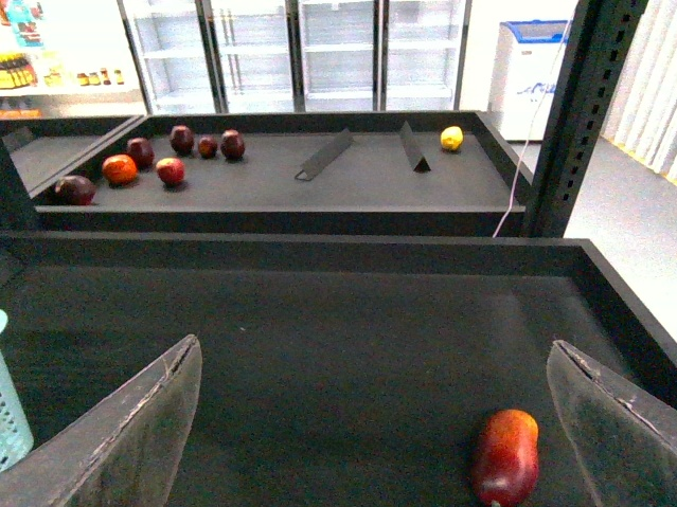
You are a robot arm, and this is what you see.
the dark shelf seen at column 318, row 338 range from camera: 667 mm.
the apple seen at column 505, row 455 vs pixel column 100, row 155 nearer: The apple seen at column 505, row 455.
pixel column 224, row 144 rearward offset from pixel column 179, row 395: 1212 mm.
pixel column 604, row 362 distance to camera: 608 mm.
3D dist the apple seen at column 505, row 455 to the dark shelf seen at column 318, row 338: 322 mm.
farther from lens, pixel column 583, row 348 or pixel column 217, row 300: Pixel column 217, row 300.
